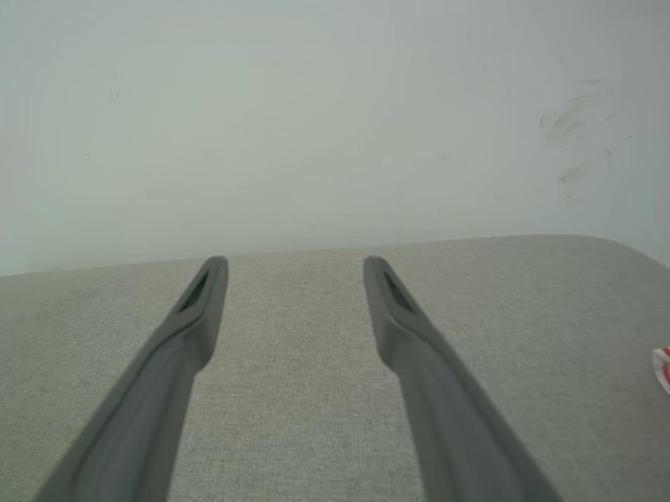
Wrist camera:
I'm trying to figure out how much farther back the point at (79, 224) is than the point at (368, 469). Any idea in cm? Roughly is fine. -> 46
Distance of the point at (301, 65) from camera < 30 centimeters? -> no
Calculate the distance from the point at (167, 141) to the point at (365, 161). (Unit: cm) Roughly is fine. -> 36
